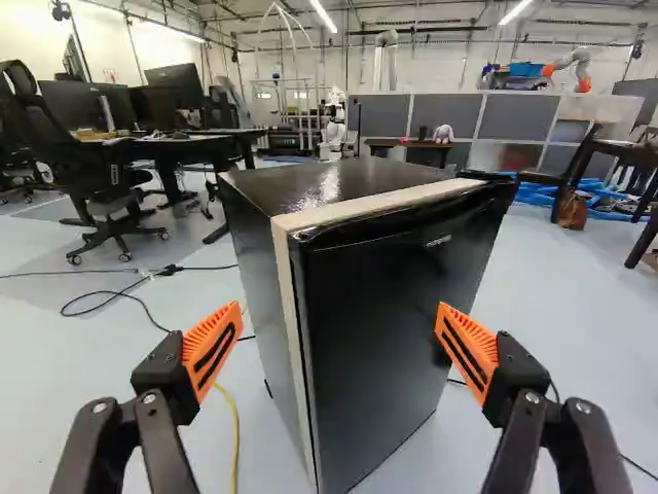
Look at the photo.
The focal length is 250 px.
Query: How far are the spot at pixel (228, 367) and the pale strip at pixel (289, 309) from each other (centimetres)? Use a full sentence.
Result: The real-world distance between the spot at pixel (228, 367) and the pale strip at pixel (289, 309) is approximately 83.1 cm.
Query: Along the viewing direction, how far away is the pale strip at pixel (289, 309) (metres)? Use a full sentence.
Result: The depth of the pale strip at pixel (289, 309) is 0.350 m.
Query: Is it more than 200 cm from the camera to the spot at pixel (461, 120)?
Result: yes
